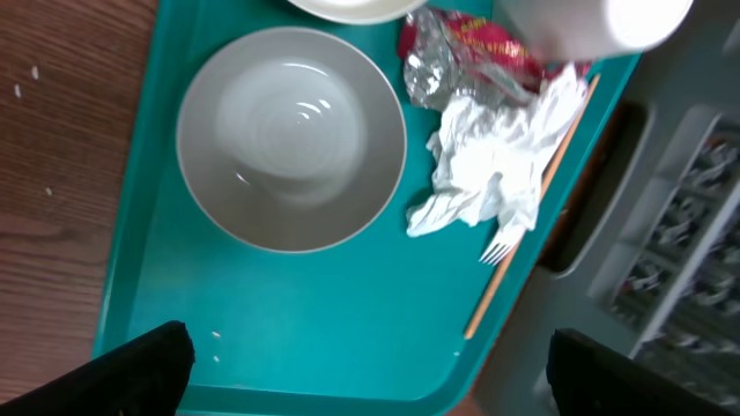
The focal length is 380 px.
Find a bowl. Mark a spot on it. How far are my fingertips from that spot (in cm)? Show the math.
Where the fingertips would meet: at (367, 341), depth ≈ 9.5 cm
Bowl: at (291, 125), depth ≈ 23.6 cm
Forward = object depth − fingertip depth = 23.6 − 9.5 = 14.1 cm
Right of the fingertips ≈ -4.9 cm
Down from the fingertips ≈ -8.6 cm
Straight-line distance = √(forward² + right² + down²) = √(14.1² + (-4.9)² + (-8.6)²) = 17.2 cm
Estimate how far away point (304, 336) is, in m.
0.299
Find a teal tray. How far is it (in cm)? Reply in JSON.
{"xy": [325, 328], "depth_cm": 30.1}
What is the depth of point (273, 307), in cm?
28.2
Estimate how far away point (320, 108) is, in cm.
23.6
